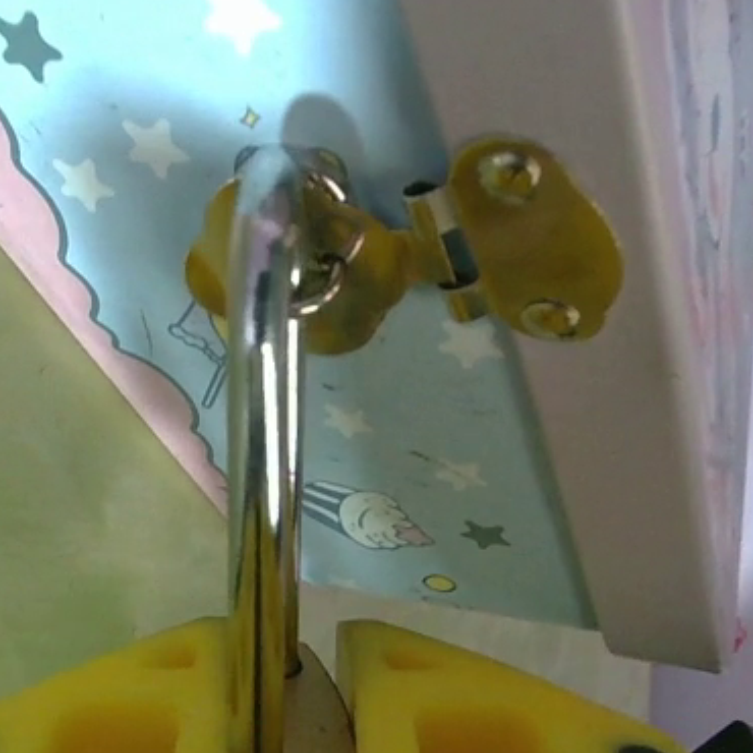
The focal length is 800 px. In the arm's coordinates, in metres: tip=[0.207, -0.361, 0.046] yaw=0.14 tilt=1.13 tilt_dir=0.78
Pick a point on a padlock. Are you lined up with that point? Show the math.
Padlock: pixel (265, 487)
Where the gripper would land if lowered vertically: (95, 578)
Error right in the picture ≈ -0.032 m (as if seen from straight overhead; perspective puts the point's pixel right of the landing spot)
Error up in the picture ≈ 0.019 m
Picture right, in the arm's axes = (cos(yaw), sin(yaw)) = (cos(0.14), sin(0.14)) = (0.990, 0.140)
Picture up, in the arm's axes = (-sin(yaw), cos(yaw)) = (-0.140, 0.990)
Move = error right × picture right + error up × picture up = -0.032 × (0.990, 0.140) + 0.019 × (-0.140, 0.990) = (-0.034, 0.014) m
New position = tip + move = (0.207, -0.361) + (-0.034, 0.014) = (0.173, -0.347) m
Length of the move = √((-0.034)² + 0.014²) = 0.037 m
Lined up (within 0.02 m)? 0.037 ≥ 0.02, so no
